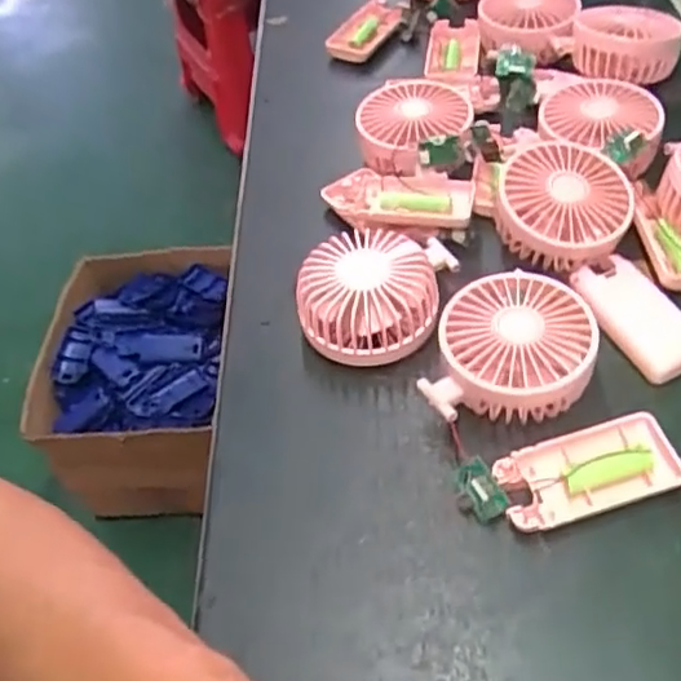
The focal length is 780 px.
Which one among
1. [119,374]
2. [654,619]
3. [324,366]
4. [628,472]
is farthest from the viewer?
[119,374]

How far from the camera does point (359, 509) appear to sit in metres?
0.42

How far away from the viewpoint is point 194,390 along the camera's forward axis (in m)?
1.15

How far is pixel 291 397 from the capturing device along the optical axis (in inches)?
18.94

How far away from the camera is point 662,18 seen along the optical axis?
0.61 metres

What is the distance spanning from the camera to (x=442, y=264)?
1.627 feet

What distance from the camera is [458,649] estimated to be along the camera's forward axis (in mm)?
371

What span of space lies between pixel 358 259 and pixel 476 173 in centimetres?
13.8

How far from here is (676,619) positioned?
361 millimetres

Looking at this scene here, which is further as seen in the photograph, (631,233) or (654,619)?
(631,233)

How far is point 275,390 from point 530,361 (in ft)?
0.51

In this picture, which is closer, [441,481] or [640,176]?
[441,481]

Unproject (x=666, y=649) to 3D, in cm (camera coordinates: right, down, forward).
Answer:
(15.0, 14.2, 35.4)

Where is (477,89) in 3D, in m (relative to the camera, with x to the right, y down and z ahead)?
(0.113, -0.208, 0.630)

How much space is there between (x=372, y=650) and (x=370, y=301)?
0.624ft

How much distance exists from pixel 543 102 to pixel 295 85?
0.23 meters

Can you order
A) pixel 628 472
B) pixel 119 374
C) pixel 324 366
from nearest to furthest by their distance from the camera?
pixel 628 472 → pixel 324 366 → pixel 119 374

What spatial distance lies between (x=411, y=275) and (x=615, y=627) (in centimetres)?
22.0

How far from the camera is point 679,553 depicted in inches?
15.01

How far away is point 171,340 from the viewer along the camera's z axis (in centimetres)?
119.2

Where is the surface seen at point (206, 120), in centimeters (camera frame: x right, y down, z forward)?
(-32.2, -52.9, 187.7)

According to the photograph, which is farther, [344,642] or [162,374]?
[162,374]

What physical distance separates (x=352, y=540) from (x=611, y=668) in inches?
5.44
